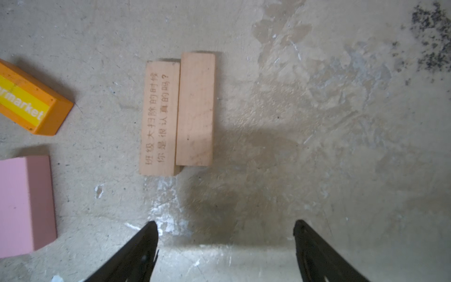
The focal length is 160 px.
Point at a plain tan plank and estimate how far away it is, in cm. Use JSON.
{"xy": [196, 99], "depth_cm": 11.3}
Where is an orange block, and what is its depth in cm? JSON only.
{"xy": [36, 103], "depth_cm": 10.9}
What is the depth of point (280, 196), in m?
0.12
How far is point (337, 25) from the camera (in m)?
0.13
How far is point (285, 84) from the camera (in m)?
0.13
